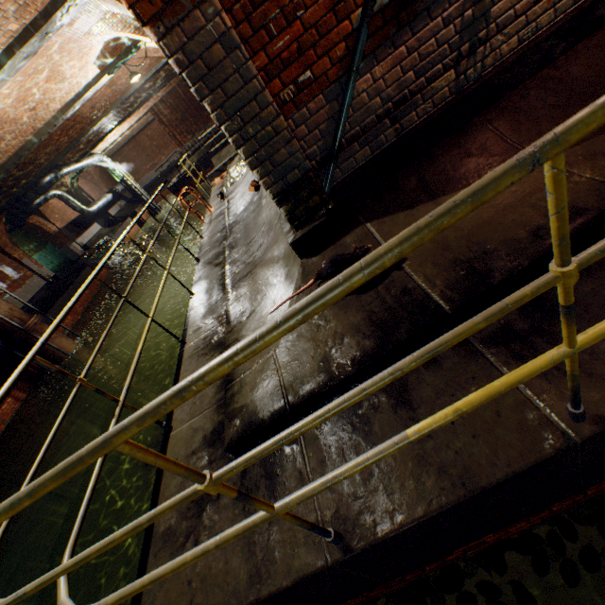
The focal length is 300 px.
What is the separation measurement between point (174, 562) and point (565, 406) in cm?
187

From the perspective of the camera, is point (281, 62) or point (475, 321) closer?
point (475, 321)

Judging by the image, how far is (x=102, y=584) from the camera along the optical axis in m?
8.49

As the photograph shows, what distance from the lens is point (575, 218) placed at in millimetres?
1850

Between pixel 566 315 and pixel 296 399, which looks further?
pixel 296 399

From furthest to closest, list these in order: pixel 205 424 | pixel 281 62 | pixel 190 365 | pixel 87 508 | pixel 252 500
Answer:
pixel 190 365 → pixel 205 424 → pixel 281 62 → pixel 87 508 → pixel 252 500

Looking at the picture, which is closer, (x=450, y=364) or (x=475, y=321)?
(x=475, y=321)

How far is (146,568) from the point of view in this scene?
2.05 meters

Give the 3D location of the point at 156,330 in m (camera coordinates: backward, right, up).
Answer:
(-18.33, -8.85, -1.69)

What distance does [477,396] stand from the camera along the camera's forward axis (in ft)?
3.52

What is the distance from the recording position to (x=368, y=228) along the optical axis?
8.71 ft

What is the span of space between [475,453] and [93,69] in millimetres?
13042

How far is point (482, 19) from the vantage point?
2.34 metres

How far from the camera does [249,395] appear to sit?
2422mm

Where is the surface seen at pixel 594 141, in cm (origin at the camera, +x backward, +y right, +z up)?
(-211, 203, 112)

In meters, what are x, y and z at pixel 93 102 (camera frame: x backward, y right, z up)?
(-12.60, -8.72, 8.33)

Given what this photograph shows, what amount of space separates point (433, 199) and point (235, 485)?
2.65m

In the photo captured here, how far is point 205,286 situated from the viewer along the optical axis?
490cm

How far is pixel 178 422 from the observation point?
2926 mm

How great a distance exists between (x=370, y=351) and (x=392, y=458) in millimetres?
661

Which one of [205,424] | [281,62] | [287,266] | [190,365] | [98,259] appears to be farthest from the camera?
[98,259]

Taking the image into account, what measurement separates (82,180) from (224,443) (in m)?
33.1

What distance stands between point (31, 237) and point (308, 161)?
25.8 m
